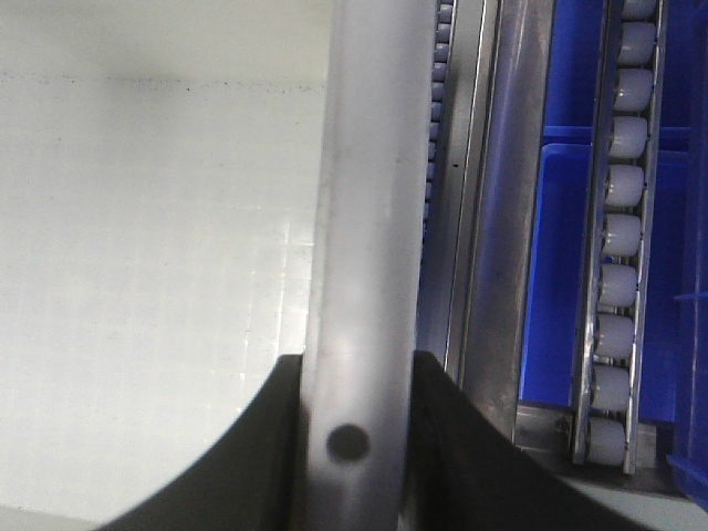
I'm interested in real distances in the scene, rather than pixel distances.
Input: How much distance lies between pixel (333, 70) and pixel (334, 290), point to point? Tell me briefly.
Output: Straight-line distance, pixel (333, 70) to pixel (334, 290): 4.0cm.
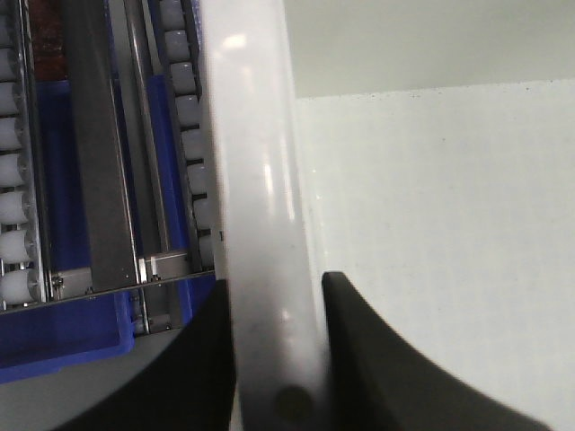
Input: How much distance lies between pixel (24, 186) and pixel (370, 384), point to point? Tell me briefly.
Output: Straight-line distance, pixel (24, 186) to pixel (370, 384): 40.9cm.
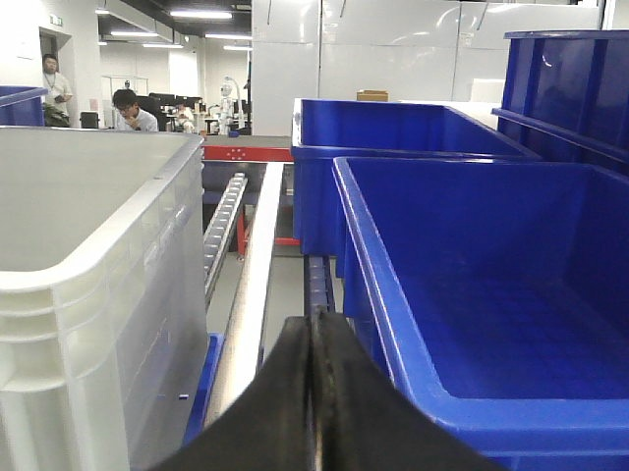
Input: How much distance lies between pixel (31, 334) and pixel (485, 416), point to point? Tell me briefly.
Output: Straight-line distance, pixel (31, 334) to pixel (485, 416): 18.7cm.
